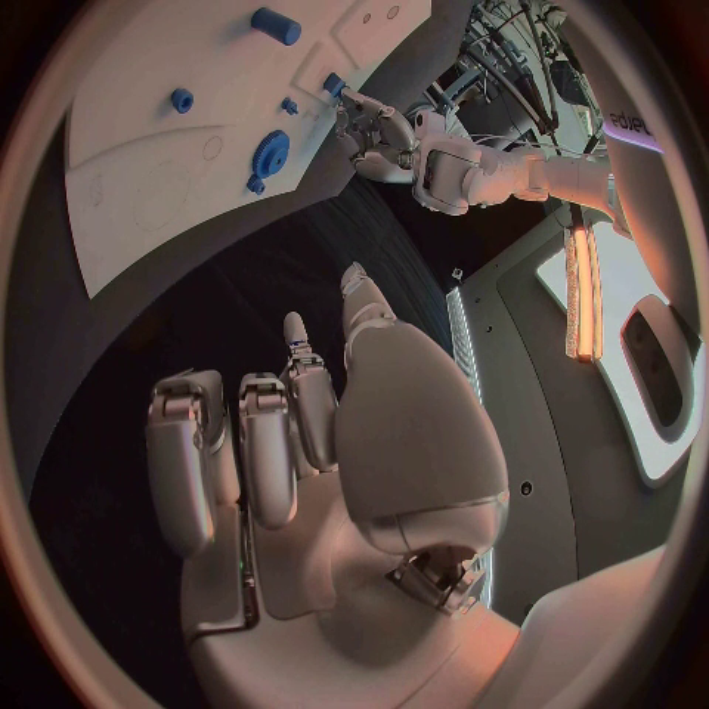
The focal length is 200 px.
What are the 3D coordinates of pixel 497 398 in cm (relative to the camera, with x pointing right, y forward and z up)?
(128.7, 143.5, -30.9)

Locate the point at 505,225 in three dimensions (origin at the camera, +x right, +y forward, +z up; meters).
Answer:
(2.250, 2.103, 1.476)

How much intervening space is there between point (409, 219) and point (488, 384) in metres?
1.99

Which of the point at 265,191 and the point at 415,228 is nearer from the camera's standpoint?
the point at 265,191

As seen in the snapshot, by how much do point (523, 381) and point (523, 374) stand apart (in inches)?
2.34

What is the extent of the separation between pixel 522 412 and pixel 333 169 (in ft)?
5.81

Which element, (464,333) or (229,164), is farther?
(464,333)

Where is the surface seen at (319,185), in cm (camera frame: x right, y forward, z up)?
(-8.4, 49.8, 39.2)

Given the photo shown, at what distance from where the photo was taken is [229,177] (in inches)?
7.37

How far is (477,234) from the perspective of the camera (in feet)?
7.56

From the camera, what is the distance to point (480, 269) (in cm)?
248.7

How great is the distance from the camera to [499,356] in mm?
1600

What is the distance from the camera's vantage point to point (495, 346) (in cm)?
170.2

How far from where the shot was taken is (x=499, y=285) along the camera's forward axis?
2.03 m

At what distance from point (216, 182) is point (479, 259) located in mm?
3259

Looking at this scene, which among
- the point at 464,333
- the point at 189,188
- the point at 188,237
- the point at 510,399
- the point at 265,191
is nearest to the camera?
the point at 189,188

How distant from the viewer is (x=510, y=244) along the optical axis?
7.240 ft

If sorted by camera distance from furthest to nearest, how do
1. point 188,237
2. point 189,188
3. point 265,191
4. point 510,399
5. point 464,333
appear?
point 464,333 → point 510,399 → point 265,191 → point 188,237 → point 189,188

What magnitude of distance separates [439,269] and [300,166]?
289.1 cm

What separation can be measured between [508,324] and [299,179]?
222.1cm

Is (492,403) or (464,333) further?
(464,333)

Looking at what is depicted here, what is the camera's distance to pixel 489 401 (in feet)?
4.87

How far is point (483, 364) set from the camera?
1721 mm
